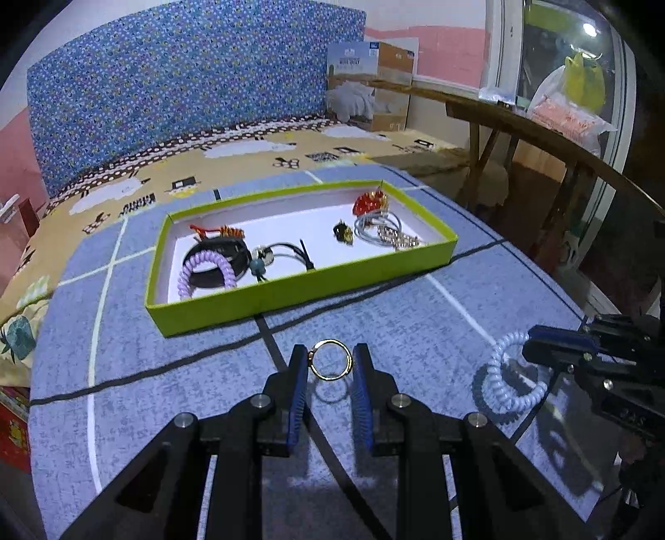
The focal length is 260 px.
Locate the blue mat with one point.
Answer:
[415,315]

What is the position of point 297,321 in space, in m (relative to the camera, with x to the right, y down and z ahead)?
(-0.023, 0.027, 0.186)

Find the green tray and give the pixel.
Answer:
(258,305)

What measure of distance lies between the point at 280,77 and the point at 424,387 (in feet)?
4.99

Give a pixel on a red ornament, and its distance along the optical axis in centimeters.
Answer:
[369,202], 29.6 centimeters

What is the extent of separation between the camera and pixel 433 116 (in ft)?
3.57

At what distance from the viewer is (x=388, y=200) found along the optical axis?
0.32 meters

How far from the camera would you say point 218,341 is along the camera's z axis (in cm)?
16.9

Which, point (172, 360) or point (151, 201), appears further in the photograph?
point (151, 201)

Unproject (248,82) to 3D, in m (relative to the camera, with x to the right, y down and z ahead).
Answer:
(-0.414, -1.054, 0.965)

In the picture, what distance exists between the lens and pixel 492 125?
0.53 meters

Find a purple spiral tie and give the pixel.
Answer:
(204, 272)

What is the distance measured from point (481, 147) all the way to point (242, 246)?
0.96 meters

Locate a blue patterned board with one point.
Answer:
[187,83]

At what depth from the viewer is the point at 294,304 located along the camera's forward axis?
0.20 metres

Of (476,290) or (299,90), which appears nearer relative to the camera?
(476,290)

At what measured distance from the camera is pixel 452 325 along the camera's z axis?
19.0 cm

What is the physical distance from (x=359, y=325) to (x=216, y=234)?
193 millimetres

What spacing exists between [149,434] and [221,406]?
0.185ft

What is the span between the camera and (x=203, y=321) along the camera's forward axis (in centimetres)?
17.0

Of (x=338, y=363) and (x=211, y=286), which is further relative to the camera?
(x=211, y=286)

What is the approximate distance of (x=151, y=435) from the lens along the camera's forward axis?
0.361 ft

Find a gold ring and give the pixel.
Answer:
(331,359)
